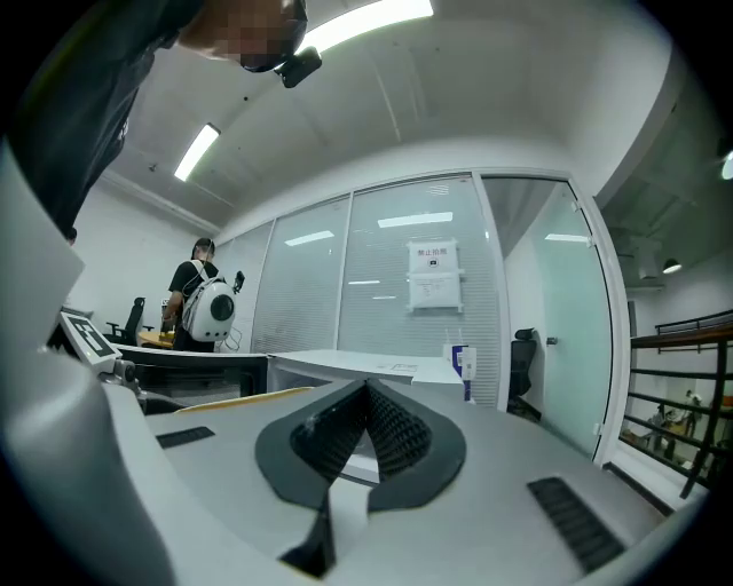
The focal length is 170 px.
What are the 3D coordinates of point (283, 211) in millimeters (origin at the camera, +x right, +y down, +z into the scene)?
(-1045, -1041, 1933)

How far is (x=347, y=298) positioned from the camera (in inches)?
51.21

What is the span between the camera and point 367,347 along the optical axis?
1156 mm

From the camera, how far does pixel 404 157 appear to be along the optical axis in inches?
56.23

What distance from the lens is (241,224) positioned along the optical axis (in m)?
2.358

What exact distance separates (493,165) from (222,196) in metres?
4.101

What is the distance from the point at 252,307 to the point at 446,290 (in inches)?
76.43

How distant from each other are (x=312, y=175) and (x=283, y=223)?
0.732 meters

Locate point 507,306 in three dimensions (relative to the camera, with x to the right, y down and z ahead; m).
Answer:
(0.831, 0.072, 0.859)

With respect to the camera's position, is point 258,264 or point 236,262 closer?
point 258,264

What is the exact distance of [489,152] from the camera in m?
1.104

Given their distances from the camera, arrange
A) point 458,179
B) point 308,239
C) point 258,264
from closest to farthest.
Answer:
point 458,179, point 308,239, point 258,264

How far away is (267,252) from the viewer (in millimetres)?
1865

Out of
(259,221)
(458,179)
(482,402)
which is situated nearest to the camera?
(482,402)

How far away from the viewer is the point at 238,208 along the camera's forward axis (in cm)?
259.6

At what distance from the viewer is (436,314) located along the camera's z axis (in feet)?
3.373

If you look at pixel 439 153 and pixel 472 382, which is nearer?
pixel 472 382

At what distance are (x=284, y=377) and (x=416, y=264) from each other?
1.015 meters

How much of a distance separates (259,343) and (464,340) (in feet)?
5.989

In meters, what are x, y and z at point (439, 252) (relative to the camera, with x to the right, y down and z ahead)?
(0.487, -0.281, 1.103)

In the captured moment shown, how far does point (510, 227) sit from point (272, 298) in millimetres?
2206

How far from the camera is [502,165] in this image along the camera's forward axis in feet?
3.417

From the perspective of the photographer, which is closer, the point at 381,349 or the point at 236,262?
the point at 381,349
